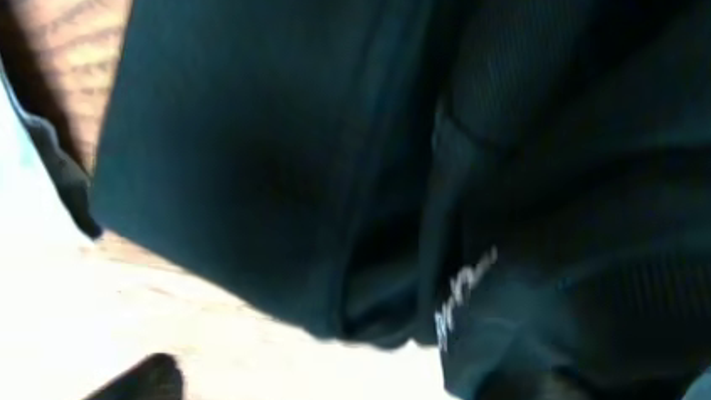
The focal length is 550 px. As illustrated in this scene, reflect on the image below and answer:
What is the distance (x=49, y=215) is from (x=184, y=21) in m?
0.09

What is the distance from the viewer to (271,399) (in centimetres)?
23.0

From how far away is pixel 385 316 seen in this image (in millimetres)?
145

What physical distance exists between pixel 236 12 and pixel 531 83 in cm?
6.7

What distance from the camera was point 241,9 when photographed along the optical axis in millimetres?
123

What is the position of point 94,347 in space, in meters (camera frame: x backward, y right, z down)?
(-0.243, -0.115, 0.065)

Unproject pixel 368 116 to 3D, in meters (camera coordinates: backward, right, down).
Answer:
(-0.124, 0.003, -0.019)

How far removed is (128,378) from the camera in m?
0.08

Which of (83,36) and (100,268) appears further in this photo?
(100,268)

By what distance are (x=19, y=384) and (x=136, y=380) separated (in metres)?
0.25

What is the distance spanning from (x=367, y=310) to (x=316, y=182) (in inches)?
1.45

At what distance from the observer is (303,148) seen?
0.430 feet

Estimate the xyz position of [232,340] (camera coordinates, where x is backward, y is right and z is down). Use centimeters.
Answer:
(-21.5, -4.8, 5.5)

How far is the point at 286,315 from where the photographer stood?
0.14 meters

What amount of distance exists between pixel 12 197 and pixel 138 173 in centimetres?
6.2

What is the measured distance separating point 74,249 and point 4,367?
11.3 centimetres

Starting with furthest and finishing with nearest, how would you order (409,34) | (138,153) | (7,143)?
1. (7,143)
2. (138,153)
3. (409,34)

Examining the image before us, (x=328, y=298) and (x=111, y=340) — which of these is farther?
(x=111, y=340)

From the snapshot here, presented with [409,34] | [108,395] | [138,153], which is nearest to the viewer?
[108,395]

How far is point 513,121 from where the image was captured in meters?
0.10

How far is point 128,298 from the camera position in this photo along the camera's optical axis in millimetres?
218

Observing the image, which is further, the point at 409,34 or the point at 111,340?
the point at 111,340

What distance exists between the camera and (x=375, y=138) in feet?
0.41
